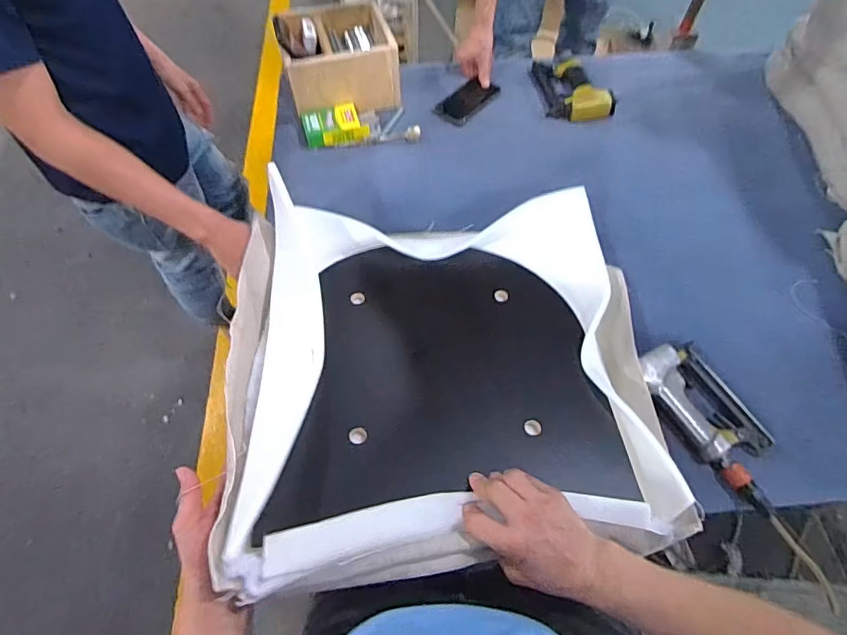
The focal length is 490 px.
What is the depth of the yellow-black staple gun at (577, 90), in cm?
106.8
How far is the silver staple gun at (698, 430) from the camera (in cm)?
71.1
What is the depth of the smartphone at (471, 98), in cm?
107.3
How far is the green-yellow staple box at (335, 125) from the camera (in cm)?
100.5
